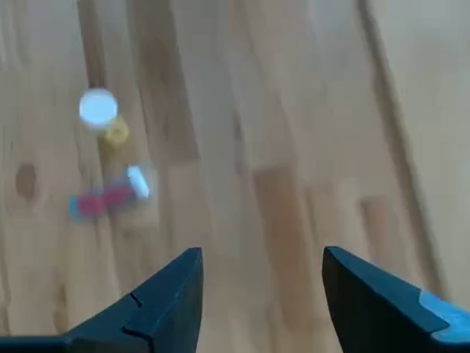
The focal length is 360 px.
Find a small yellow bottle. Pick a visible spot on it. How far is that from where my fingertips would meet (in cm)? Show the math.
Where the fingertips would meet: pixel (270, 260), depth: about 10.9 cm
Small yellow bottle: pixel (101, 117), depth: about 26.3 cm
Forward = object depth - fingertip depth = 26.3 - 10.9 = 15.4 cm
Right of the fingertips: about -10.9 cm
Down from the fingertips: about -7.9 cm
Total distance = sqrt(forward^2 + right^2 + down^2) = sqrt(15.4^2 + (-10.9)^2 + (-7.9)^2) = 20.5 cm
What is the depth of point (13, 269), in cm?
30.0
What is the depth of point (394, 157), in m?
0.342
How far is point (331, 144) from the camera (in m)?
0.338
